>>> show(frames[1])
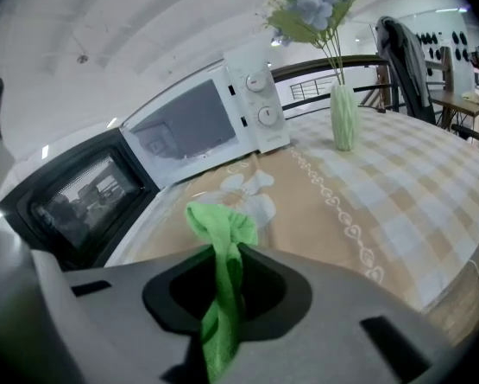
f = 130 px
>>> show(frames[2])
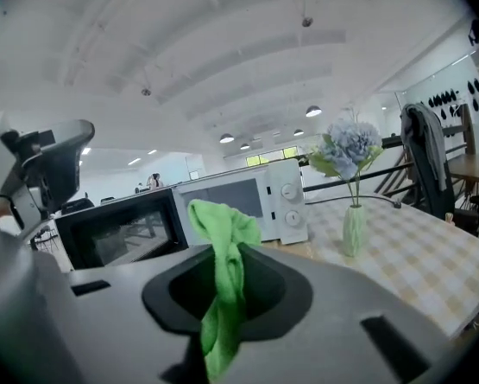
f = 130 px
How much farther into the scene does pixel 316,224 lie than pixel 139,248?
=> Approximately 146 mm.
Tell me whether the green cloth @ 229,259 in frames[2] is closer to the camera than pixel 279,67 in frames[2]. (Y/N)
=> Y.
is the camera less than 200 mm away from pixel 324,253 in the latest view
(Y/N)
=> N.
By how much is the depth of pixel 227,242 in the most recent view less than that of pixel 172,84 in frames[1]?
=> 108 mm.
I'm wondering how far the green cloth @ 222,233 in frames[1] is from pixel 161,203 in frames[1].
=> Approximately 291 mm.
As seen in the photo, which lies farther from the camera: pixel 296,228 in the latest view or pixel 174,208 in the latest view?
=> Pixel 174,208 in the latest view.
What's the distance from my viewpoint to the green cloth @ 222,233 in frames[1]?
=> Approximately 109 mm.
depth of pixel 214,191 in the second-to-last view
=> Approximately 274 mm.
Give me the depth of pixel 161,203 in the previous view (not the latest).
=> Approximately 320 mm.
